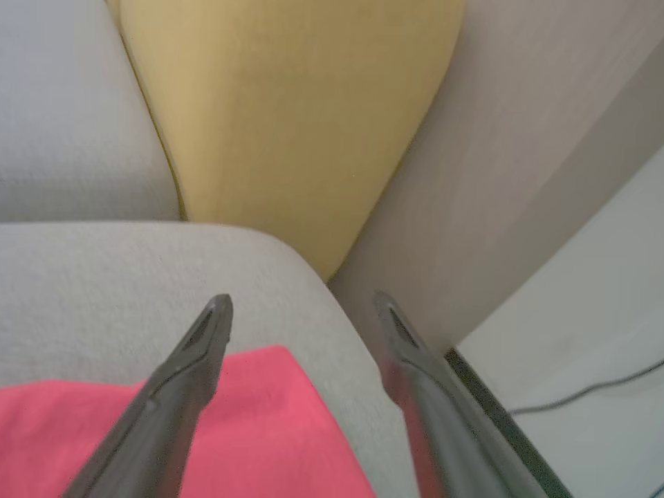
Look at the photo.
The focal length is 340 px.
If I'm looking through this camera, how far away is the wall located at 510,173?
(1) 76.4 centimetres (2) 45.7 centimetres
2
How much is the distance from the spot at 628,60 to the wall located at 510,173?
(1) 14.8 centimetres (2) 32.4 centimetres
1
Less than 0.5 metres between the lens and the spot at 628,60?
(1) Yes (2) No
1
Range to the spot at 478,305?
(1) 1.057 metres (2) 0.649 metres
2
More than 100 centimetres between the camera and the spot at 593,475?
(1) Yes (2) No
2
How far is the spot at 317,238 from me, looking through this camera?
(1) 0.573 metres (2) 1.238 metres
1
